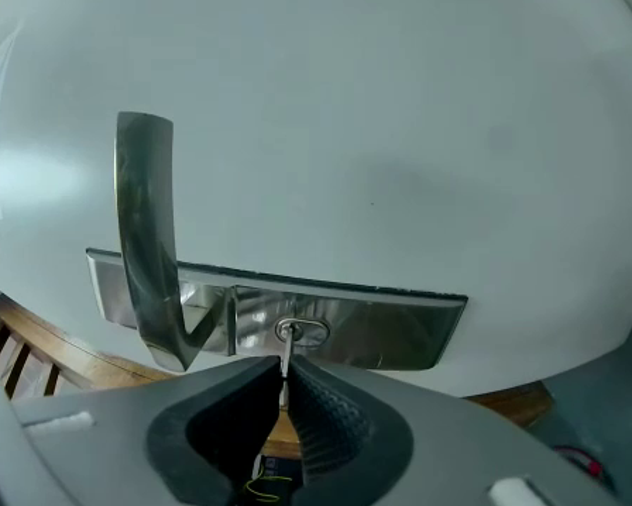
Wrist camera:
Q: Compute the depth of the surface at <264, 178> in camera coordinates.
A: Approx. 0.155 m
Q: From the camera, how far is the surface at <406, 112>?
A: Approx. 0.141 m
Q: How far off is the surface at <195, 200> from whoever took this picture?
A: Approx. 0.158 m
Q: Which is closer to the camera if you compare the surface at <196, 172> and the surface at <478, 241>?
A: The surface at <196, 172>
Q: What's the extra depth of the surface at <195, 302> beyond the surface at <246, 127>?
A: Approx. 0.024 m
